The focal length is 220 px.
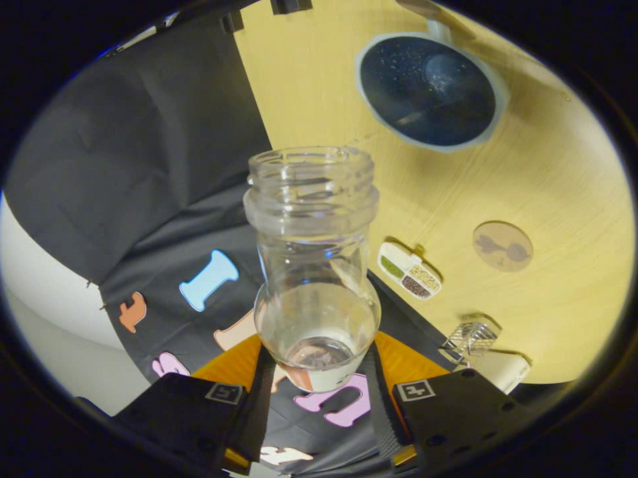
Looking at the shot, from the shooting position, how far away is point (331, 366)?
9.1 cm

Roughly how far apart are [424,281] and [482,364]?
0.30 metres

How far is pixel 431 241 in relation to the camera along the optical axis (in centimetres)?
30.1

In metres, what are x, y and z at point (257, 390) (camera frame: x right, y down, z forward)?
(-0.028, 0.078, 0.072)

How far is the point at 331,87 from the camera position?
21.7 cm

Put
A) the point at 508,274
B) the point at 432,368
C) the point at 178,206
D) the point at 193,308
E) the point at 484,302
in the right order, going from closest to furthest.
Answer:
the point at 432,368 < the point at 508,274 < the point at 484,302 < the point at 193,308 < the point at 178,206

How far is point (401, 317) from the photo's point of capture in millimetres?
673

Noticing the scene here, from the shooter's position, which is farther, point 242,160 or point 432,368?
point 242,160

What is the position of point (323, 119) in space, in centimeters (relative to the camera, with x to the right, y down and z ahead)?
(0.6, -21.0, 28.8)

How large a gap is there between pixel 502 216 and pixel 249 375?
0.26m

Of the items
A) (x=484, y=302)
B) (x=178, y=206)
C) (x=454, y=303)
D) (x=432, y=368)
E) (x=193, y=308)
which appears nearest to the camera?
(x=432, y=368)

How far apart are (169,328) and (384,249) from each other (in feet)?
3.35

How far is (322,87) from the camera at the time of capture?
22.9cm

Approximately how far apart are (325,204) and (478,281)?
1.036 ft

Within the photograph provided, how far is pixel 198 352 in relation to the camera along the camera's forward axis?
0.71 m

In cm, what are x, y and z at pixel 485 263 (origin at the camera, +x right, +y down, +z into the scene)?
(22.1, 3.4, 22.7)

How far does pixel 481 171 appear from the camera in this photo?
157 mm

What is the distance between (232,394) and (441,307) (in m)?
0.47

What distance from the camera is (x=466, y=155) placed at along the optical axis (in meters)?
0.16

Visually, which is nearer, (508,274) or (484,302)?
(508,274)

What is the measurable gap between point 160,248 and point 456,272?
1.19 metres

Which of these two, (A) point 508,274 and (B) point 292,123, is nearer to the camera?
(A) point 508,274

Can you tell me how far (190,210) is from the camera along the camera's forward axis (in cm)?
91.6
